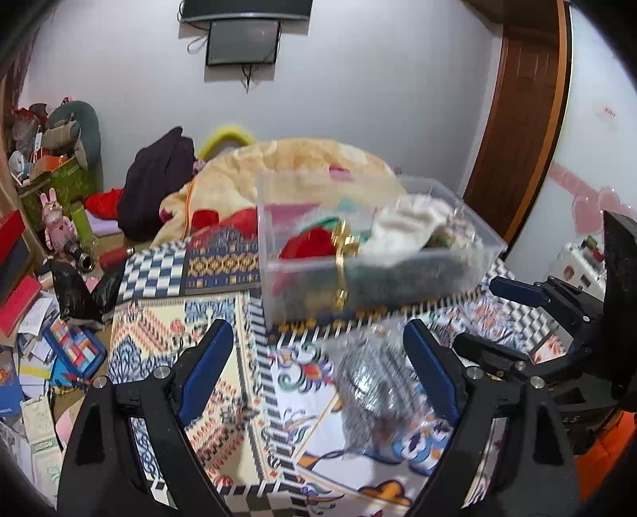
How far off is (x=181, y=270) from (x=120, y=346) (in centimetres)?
11.1

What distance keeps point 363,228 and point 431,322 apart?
0.163 metres

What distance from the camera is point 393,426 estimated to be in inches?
5.26

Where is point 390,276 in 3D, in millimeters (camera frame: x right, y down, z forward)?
(58, 16, 194)

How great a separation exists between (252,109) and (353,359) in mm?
1512

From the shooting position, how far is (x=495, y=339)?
21.1cm

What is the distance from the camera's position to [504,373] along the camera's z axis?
0.093 m

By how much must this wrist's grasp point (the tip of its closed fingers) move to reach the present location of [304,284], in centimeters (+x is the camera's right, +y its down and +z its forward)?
(-1.0, -1.5, 4.3)

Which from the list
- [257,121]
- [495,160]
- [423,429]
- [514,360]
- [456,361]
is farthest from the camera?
[495,160]

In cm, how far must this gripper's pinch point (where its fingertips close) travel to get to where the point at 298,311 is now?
7.1

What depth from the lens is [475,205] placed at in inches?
78.84

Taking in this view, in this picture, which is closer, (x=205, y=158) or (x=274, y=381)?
(x=274, y=381)

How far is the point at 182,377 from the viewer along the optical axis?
66 millimetres

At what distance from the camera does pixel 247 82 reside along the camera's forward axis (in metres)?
1.121

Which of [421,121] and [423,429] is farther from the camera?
[421,121]

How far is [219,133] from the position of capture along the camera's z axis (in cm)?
126.0

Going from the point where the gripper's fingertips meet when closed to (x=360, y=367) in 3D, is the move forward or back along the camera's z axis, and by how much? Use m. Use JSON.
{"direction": "forward", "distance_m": 0.023}

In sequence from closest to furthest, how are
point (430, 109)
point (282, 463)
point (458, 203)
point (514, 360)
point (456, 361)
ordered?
1. point (456, 361)
2. point (514, 360)
3. point (282, 463)
4. point (458, 203)
5. point (430, 109)

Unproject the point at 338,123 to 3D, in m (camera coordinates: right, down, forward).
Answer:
(0.129, -0.895, 1.461)

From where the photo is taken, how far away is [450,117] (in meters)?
1.612

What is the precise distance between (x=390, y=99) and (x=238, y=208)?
1.474 metres

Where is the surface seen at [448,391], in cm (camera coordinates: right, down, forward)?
(4.2, 4.4, 6.3)

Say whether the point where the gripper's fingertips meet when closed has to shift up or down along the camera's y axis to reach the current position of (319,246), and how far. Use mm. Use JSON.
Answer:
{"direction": "up", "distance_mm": 43}

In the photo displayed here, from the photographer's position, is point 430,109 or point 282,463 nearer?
point 282,463

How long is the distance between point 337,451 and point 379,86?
181.8cm

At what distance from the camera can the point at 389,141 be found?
165.1 cm

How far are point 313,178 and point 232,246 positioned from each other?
0.127 m
